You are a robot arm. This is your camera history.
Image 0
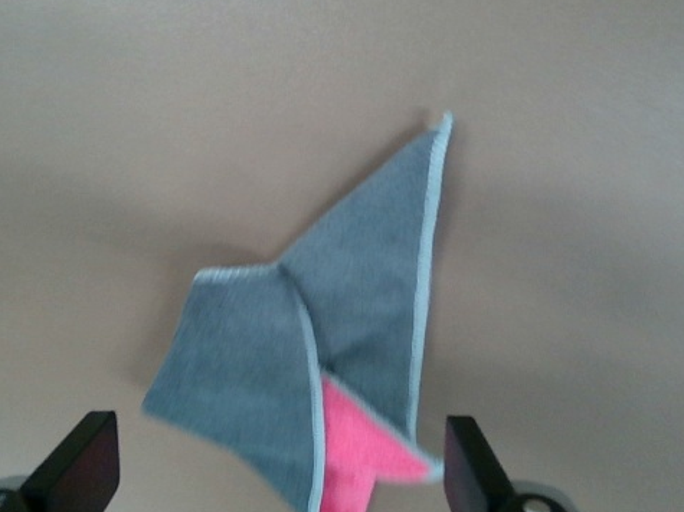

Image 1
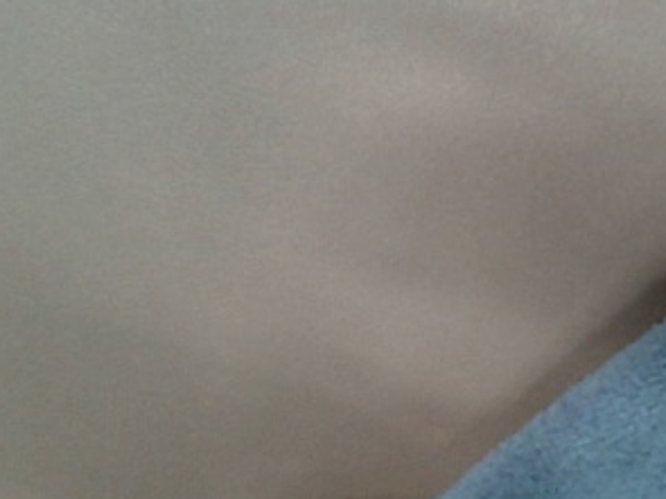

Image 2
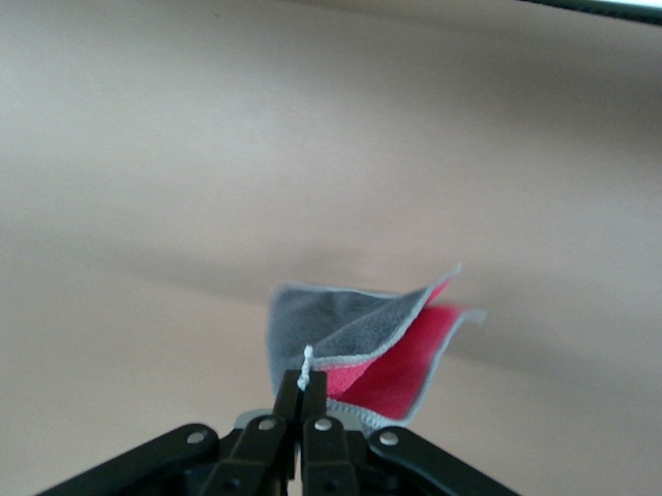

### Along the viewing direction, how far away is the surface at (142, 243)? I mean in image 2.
Roughly 19.1 inches from the viewpoint.

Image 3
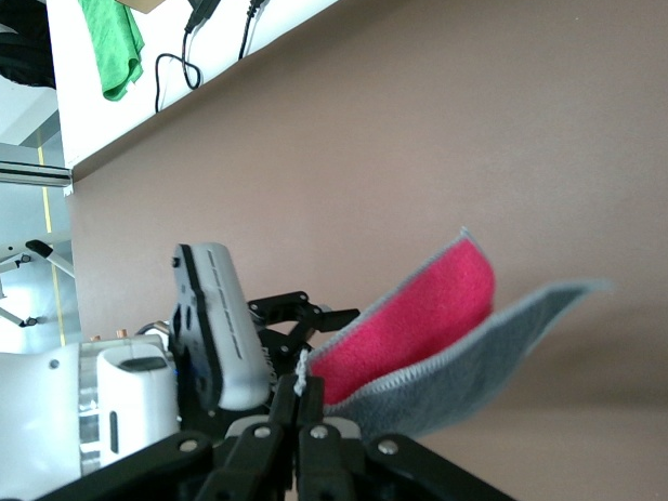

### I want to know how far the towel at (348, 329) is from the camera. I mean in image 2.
Somewhere near 8.9 inches.

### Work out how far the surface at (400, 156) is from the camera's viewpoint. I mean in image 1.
I'd say 6.1 inches.

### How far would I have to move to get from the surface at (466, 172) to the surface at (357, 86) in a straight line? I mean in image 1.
Looks like 0.9 inches.

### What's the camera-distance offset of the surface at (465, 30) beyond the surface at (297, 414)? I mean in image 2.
Around 10.8 inches deeper.

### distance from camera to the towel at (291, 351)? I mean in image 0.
Depth: 11.2 inches.

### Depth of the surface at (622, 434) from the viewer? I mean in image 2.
It's about 17.0 inches away.

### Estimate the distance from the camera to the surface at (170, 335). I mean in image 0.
Its depth is about 12.0 inches.

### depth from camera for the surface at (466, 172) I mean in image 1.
It's 6.0 inches away.

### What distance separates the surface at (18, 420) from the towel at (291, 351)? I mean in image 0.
It comes to 6.9 inches.

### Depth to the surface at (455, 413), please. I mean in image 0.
12.3 inches or so.

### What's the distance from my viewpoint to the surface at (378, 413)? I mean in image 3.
Looks like 6.9 inches.

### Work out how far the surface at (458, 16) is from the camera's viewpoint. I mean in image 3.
Estimated at 19.8 inches.

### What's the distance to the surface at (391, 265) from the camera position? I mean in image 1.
Close to 6.3 inches.

